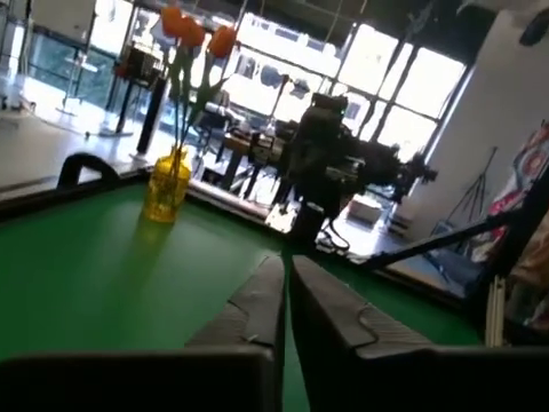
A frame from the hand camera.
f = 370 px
Tell me the distance between the point at (x=516, y=303) and the point at (x=316, y=69). (in metres) Number only.

3.28

I'd like the distance from the camera to the point at (x=516, y=303). (in metres) Number only.

2.47

Who's farther from the camera here, the point at (x=7, y=63) or the point at (x=333, y=148)?

point at (x=7, y=63)

So how far away from us is the point at (x=260, y=330) in this picture (metres)? Number only.

0.06

Does the gap between the lens and the point at (x=316, y=69) exceed 10 metres? Write 1 for yes and 0 for no.

0

How much distance separates the camera from the point at (x=15, y=48) (metres)? Number only.

3.89

